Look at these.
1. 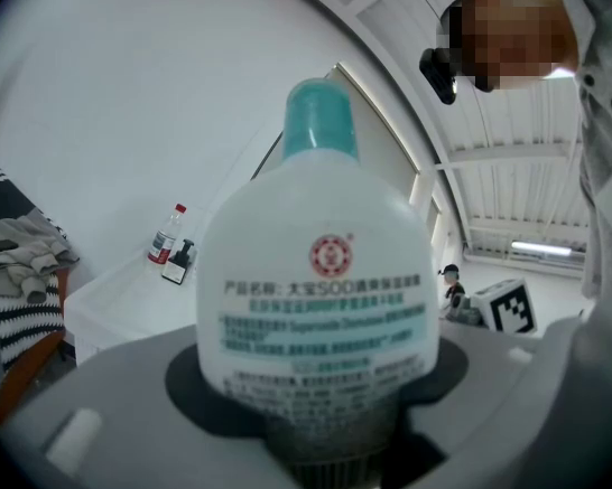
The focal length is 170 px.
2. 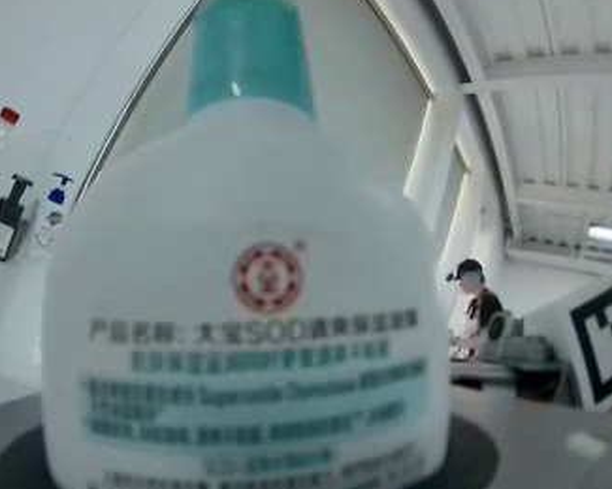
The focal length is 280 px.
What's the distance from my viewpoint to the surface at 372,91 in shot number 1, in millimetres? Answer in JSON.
{"answer_mm": 1097}
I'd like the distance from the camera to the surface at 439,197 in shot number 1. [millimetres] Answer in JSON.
{"answer_mm": 2011}
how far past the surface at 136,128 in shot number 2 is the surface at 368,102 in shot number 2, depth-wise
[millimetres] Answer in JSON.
{"answer_mm": 736}
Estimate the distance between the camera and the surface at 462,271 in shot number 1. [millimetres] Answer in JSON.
{"answer_mm": 3192}
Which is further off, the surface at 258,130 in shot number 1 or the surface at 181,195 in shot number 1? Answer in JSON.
{"answer": "surface at 258,130 in shot number 1"}
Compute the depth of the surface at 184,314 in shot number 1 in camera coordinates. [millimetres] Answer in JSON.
{"answer_mm": 486}
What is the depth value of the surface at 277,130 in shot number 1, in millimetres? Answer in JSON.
{"answer_mm": 728}
